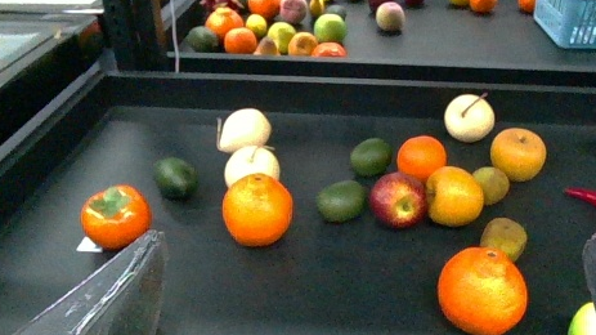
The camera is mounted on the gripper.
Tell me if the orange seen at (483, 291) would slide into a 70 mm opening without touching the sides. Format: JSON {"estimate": false}
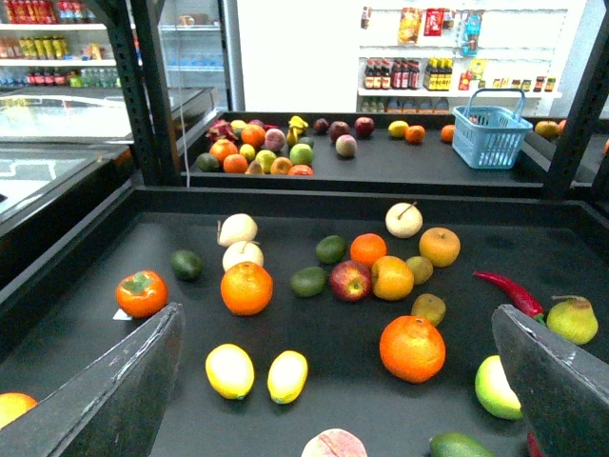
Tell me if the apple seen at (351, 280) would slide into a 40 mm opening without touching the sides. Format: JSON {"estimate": false}
